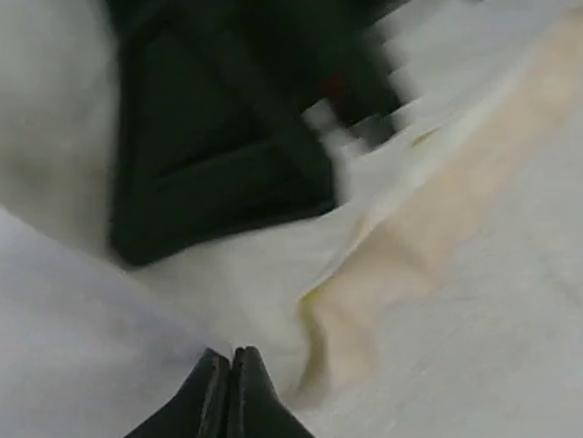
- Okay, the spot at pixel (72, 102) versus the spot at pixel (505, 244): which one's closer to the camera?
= spot at pixel (72, 102)
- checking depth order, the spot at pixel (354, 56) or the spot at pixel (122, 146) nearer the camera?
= spot at pixel (354, 56)
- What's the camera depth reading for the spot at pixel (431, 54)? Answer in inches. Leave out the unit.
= 11.3
